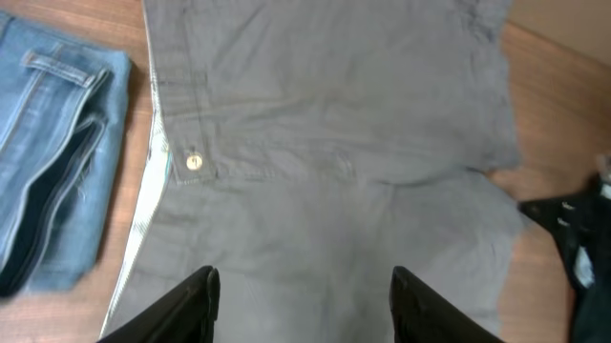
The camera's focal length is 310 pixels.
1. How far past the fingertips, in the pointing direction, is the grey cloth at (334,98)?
About 31.2 centimetres
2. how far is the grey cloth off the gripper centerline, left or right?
Right by 3.5 centimetres
